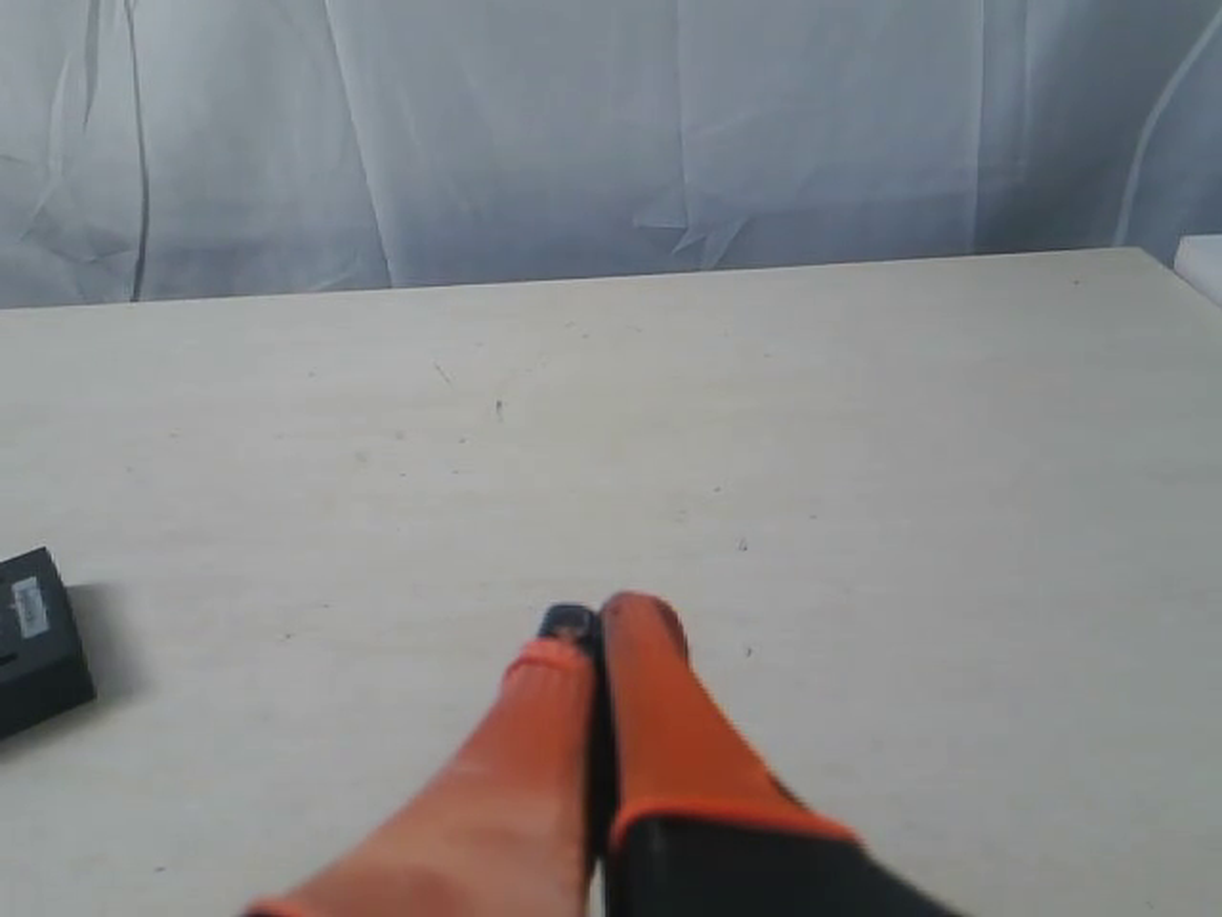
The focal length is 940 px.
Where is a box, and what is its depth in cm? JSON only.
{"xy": [35, 640], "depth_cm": 37.0}
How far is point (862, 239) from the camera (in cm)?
76.2
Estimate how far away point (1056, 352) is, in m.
0.568
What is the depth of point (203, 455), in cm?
53.0
